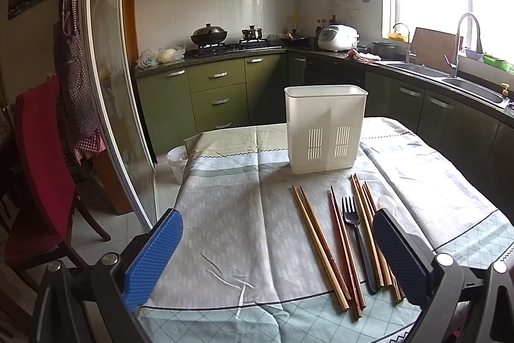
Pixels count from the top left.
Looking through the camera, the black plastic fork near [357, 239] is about 29.7 centimetres away.
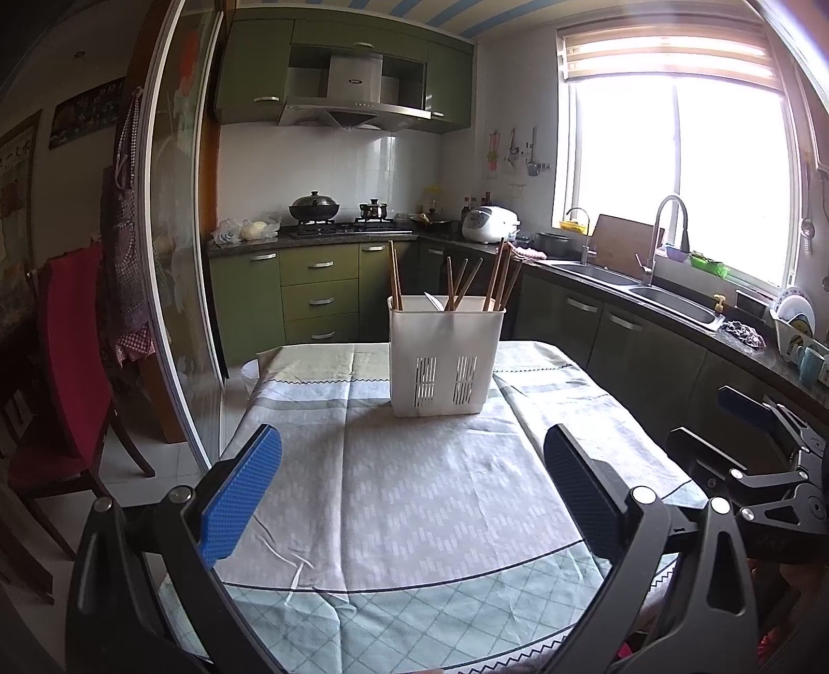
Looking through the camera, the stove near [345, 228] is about 189.7 centimetres away.
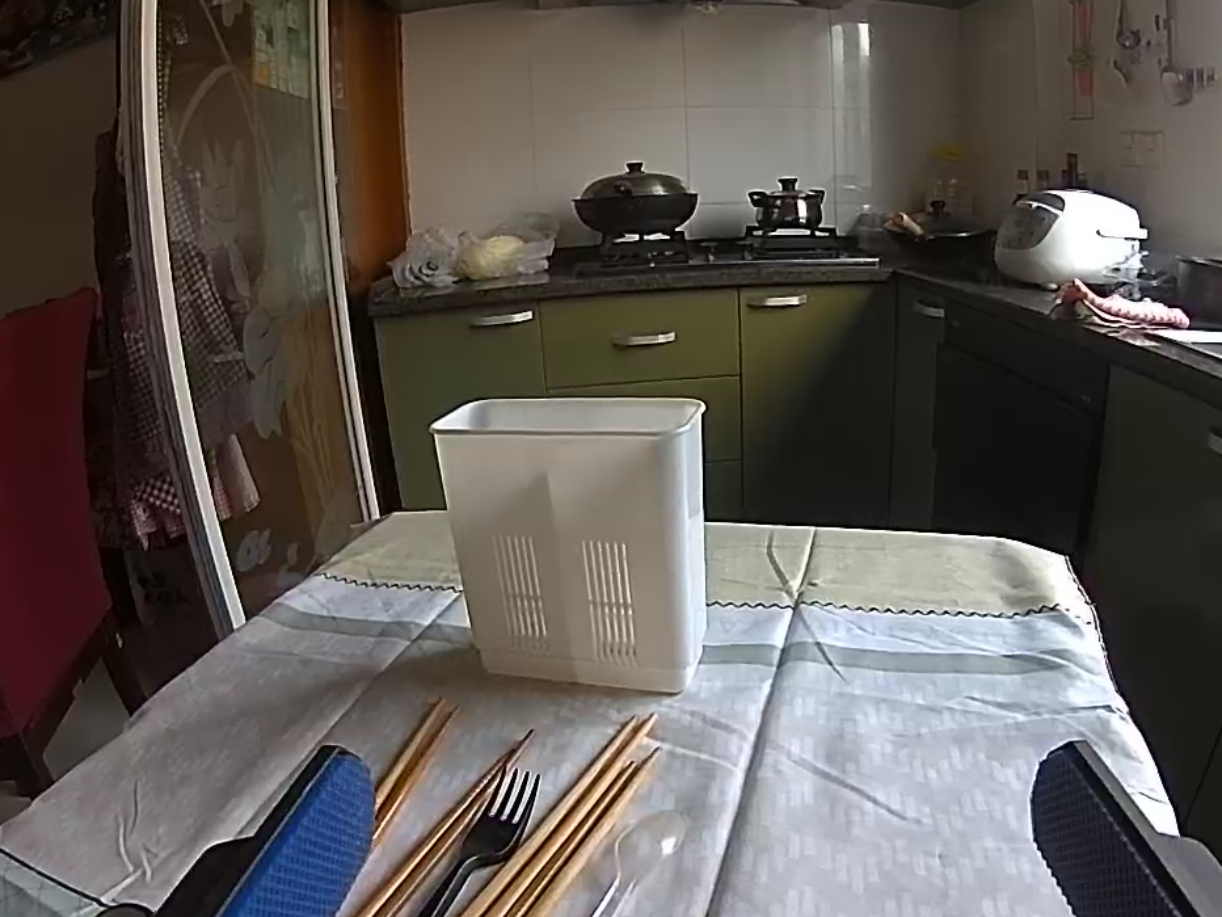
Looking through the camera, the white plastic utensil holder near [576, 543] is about 42.7 centimetres away.
